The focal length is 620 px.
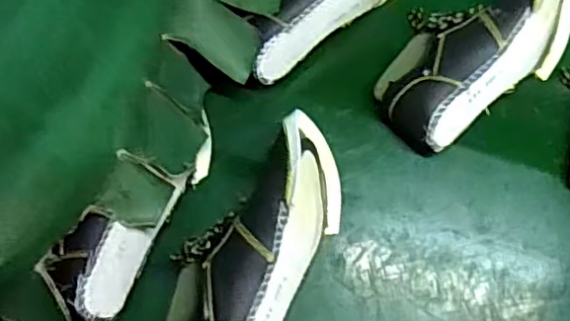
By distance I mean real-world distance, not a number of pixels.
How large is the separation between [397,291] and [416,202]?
10.6cm

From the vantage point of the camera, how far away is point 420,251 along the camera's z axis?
694 millimetres

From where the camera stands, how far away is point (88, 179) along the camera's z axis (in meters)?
0.64

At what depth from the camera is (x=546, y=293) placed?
66.4 centimetres

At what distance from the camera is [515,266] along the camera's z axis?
67.5 centimetres

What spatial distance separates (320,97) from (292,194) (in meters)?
0.24

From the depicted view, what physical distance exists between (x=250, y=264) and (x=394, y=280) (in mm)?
168

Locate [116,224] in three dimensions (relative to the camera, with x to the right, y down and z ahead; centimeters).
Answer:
(-17.1, 6.7, 66.9)

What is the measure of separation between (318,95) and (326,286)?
0.884ft

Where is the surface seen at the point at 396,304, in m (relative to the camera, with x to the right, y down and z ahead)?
(0.124, 0.161, 0.678)

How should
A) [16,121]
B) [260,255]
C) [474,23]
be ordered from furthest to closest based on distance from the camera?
[474,23] > [260,255] > [16,121]

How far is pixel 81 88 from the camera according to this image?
614mm

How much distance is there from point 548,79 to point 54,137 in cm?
55.2

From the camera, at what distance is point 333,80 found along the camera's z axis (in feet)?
2.76

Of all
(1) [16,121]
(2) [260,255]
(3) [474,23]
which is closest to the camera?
(1) [16,121]

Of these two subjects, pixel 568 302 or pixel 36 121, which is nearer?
pixel 36 121

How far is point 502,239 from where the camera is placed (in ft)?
2.25

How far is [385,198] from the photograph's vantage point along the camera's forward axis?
28.26 inches

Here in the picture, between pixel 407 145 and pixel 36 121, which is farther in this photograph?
pixel 407 145

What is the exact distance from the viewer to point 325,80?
32.86 inches

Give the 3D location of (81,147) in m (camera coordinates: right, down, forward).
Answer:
(-0.189, -0.012, 0.622)

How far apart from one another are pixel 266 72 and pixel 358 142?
0.13 m

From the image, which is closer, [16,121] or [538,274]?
[16,121]
